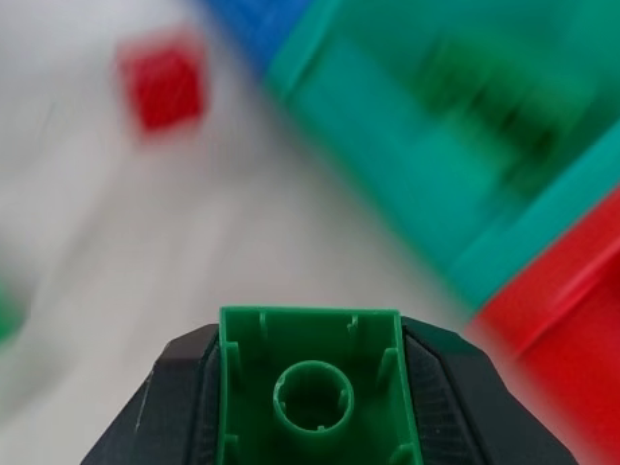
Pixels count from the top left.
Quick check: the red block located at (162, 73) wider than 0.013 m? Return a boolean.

True

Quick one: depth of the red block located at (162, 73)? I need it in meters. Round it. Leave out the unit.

0.20

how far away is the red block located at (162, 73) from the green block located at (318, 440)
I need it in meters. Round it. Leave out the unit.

0.17

